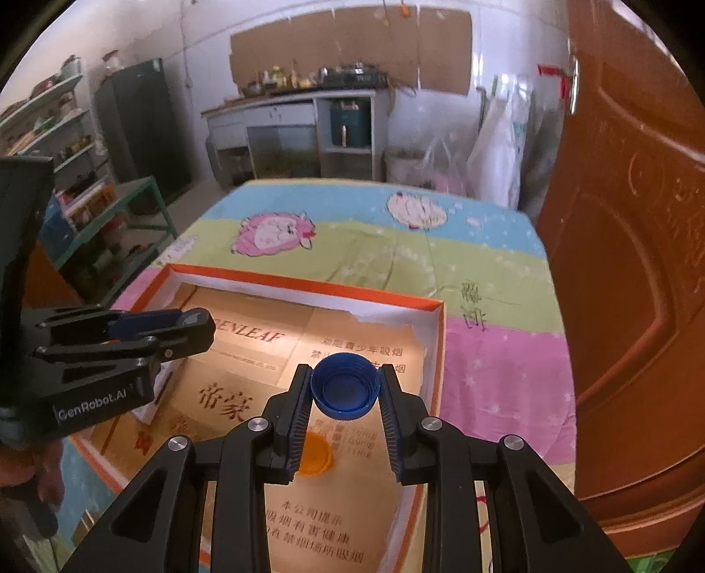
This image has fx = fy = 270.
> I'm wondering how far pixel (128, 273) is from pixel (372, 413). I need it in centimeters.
168.0 cm
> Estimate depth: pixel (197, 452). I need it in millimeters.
65 mm
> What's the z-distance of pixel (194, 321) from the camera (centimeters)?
16.0 cm
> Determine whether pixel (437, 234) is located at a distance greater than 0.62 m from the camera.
No
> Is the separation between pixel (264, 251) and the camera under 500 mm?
Yes
